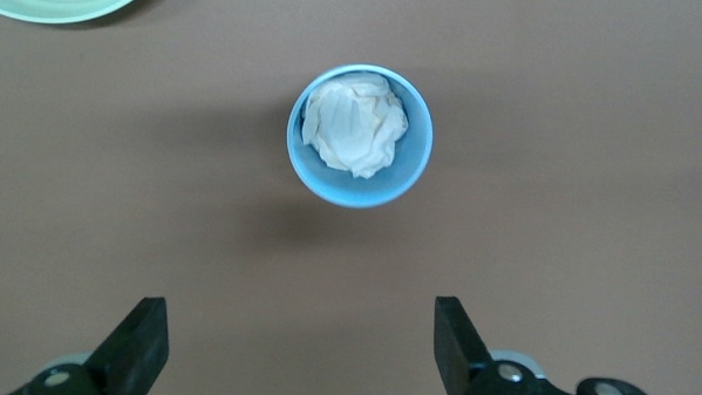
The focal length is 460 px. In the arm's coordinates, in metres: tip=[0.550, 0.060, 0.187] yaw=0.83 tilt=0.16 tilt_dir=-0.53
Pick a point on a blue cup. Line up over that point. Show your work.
Blue cup: pixel (335, 185)
Going straight down, the gripper lands at: (308, 155)
Offset right in the image ≈ 0.018 m
Offset up in the image ≈ 0.001 m
Image right, in the arm's axes = (cos(yaw), sin(yaw)) = (cos(0.83), sin(0.83)) = (0.675, 0.738)
Image up, in the arm's axes = (-sin(yaw), cos(yaw)) = (-0.738, 0.675)
Move = offset right × image right + offset up × image up = 0.018 × (0.675, 0.738) + 0.001 × (-0.738, 0.675) = (0.011, 0.014) m
Target = tip + move = (0.550, 0.060) + (0.011, 0.014) = (0.561, 0.074) m
Length of the move = √(0.011² + 0.014²) = 0.018 m
Already lined up (within 0.02 m)? 0.018 < 0.02, so yes
